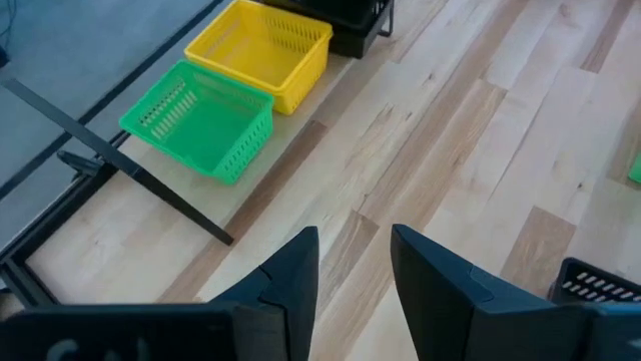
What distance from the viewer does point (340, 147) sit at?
43.7 centimetres

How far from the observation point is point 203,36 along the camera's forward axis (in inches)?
16.34

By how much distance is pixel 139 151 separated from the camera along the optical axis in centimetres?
47.2

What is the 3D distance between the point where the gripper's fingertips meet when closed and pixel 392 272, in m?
0.27

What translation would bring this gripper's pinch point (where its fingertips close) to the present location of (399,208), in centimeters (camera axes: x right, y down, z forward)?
(8.0, 1.0, 27.8)

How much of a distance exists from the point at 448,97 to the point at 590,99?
0.18 m

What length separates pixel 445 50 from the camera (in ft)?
1.61

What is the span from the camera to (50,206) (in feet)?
1.43

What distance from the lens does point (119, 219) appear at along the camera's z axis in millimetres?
431

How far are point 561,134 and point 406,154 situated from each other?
0.19m

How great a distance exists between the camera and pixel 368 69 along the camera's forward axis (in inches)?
19.41

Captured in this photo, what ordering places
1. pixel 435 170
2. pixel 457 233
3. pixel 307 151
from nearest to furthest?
pixel 457 233 → pixel 435 170 → pixel 307 151

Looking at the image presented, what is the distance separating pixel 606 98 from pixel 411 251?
19.43 inches

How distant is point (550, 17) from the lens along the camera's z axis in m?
0.49

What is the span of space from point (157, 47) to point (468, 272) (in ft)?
7.65

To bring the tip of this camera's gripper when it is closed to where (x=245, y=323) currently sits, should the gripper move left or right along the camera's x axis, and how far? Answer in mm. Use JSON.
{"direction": "left", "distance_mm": 20}

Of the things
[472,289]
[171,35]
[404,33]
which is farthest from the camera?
[171,35]

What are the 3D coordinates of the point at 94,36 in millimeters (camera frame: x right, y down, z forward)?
(-1513, -970, 2117)

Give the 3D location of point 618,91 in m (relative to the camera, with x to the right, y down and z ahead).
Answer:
(0.384, -0.120, 0.418)

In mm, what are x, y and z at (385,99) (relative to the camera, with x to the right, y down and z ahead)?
(88, -120, 464)

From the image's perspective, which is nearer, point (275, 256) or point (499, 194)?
point (275, 256)

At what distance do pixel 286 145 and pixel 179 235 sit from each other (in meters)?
0.18

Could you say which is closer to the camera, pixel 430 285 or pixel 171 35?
pixel 430 285

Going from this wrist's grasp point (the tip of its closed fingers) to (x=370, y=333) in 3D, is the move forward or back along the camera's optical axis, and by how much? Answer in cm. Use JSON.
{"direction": "forward", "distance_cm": 22.2}

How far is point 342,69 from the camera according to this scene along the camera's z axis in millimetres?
446

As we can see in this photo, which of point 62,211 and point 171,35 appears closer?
point 62,211

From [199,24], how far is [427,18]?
1911 mm
